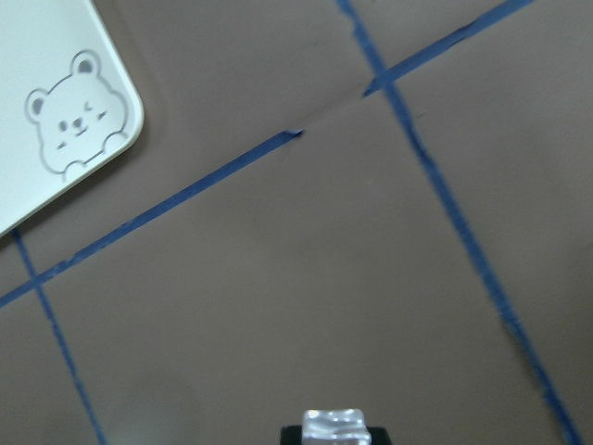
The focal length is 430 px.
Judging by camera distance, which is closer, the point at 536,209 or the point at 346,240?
the point at 536,209

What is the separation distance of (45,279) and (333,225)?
0.995 ft

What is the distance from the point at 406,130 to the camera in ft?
1.048

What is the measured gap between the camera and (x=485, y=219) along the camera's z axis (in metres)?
0.306

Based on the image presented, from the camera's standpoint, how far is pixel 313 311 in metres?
0.348

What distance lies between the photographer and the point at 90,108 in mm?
404

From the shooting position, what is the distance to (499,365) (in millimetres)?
307

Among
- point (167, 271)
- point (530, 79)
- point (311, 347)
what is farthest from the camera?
point (167, 271)

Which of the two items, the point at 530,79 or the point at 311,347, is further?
the point at 311,347

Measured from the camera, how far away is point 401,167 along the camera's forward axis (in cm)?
32.2

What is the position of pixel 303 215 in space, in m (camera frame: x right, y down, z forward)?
(0.005, -0.005, 0.347)

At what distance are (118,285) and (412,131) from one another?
0.299 meters

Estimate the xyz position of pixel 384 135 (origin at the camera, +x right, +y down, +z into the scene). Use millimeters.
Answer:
(66, -65, 324)

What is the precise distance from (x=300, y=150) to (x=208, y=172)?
0.278 feet

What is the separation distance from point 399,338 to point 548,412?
111 mm

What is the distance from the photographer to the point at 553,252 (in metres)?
0.294

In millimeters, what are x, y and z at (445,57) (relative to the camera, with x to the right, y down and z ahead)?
(106, -118, 309)

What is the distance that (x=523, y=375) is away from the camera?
0.994 ft

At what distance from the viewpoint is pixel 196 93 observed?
0.371 metres

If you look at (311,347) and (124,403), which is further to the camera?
(124,403)

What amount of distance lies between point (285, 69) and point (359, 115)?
73 millimetres

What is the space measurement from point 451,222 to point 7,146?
437 millimetres

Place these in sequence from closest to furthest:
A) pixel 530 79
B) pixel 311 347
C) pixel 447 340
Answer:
pixel 530 79, pixel 447 340, pixel 311 347
